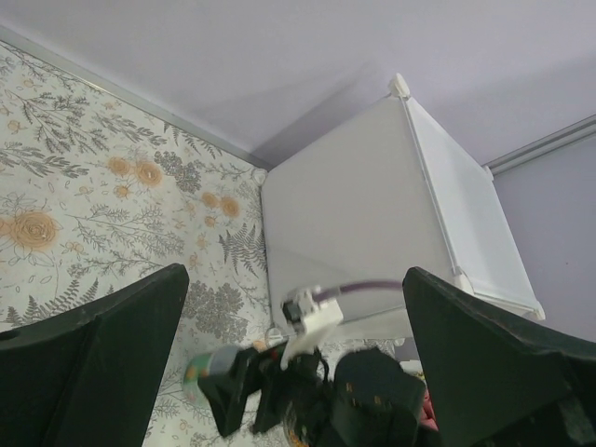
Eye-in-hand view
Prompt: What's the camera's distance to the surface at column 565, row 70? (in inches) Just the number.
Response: 24.0

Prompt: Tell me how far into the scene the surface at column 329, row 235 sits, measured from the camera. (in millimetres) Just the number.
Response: 551

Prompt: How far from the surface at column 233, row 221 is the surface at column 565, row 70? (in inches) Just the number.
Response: 24.4

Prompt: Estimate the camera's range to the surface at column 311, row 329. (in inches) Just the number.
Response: 12.9

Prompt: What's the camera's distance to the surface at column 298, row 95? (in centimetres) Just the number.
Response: 60.8

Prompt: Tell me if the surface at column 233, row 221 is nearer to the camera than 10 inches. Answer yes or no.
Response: No.

